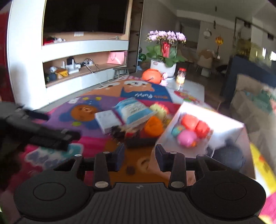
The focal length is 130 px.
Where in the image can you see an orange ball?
(151,74)

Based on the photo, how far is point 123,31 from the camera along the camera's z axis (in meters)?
2.098

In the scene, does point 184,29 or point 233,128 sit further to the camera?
point 184,29

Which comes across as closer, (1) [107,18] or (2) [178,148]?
(2) [178,148]

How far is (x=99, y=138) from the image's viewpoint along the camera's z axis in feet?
0.940

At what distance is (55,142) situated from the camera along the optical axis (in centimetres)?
12.2

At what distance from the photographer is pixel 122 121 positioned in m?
0.338

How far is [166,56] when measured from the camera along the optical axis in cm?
108.8

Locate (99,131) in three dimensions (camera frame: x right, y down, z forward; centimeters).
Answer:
(-9.9, 3.8, 30.7)

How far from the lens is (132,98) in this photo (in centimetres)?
38.1

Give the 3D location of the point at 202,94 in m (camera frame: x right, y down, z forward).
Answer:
(0.526, -0.180, 0.983)

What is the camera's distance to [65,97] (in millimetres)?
1560

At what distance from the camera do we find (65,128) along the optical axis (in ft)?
0.956

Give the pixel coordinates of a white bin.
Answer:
(174, 124)

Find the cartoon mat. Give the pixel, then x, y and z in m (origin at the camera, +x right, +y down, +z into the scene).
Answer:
(96, 134), at (-0.103, 0.044, 0.296)

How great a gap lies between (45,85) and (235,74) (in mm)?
2645

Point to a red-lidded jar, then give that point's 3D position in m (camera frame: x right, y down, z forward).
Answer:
(181,75), at (0.394, -0.380, 1.127)

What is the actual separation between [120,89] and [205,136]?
1.143ft

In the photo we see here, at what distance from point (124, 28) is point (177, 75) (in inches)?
67.27

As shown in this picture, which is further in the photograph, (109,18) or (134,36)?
(134,36)

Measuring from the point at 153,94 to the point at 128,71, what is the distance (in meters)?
2.084
